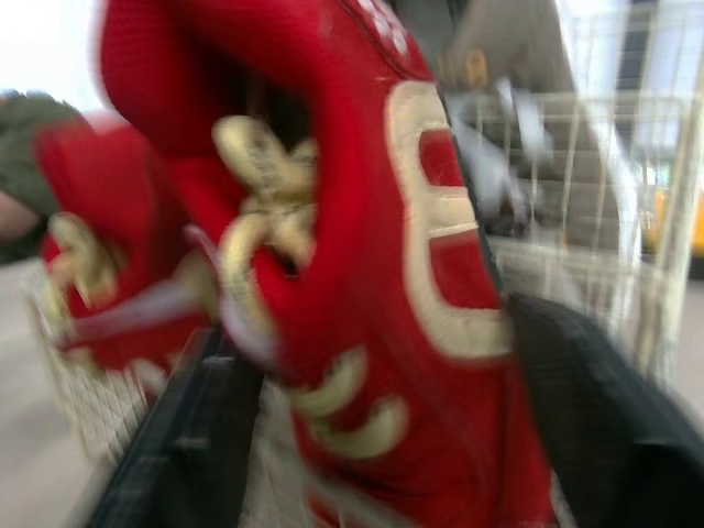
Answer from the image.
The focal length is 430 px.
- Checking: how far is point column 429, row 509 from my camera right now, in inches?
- ~3.8 inches.
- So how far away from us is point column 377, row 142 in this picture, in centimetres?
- ~7.3 centimetres.
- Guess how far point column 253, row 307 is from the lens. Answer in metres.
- ~0.068 metres.
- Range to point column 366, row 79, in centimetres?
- ~7.3 centimetres.
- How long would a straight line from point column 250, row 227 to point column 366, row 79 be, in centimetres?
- ~3.2 centimetres.
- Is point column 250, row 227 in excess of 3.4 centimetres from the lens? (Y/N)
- Y.
